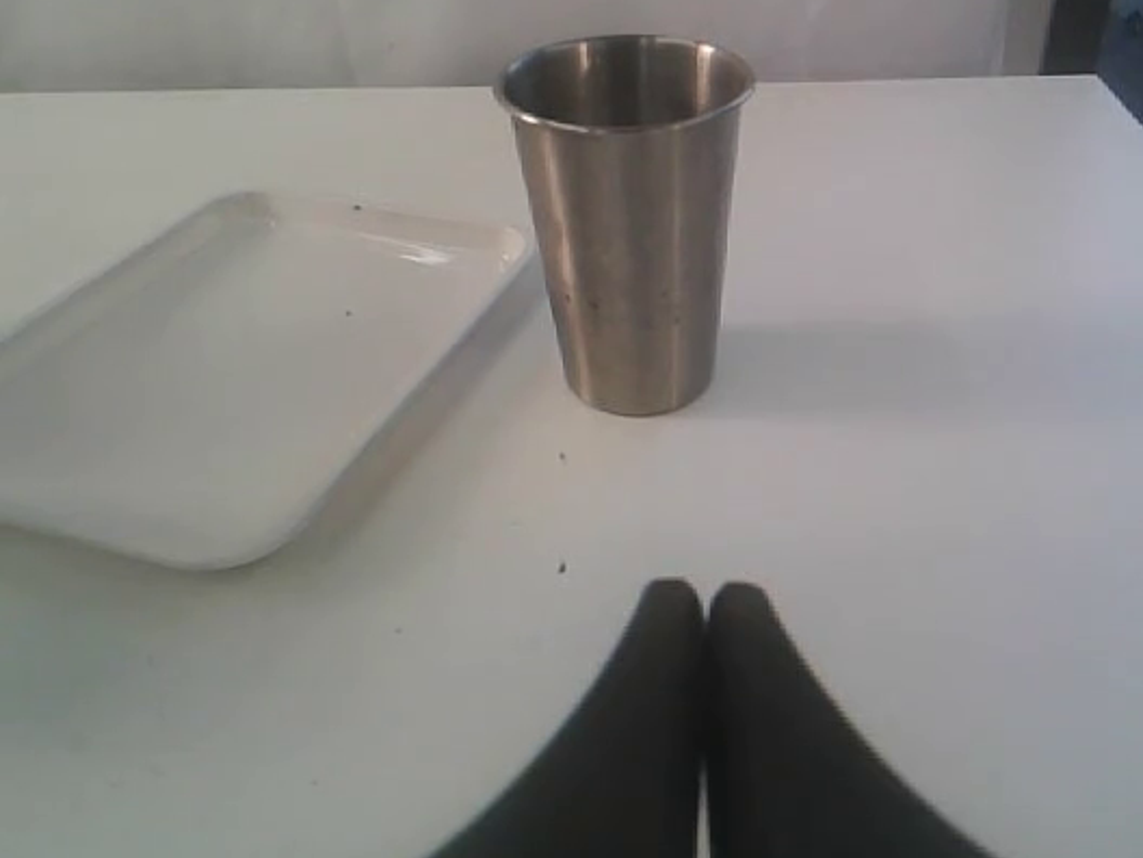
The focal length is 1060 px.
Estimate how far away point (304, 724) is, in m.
0.299
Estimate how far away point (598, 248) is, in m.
0.359
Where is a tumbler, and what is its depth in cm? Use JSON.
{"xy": [628, 226], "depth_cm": 35.1}
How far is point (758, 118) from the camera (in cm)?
67.7
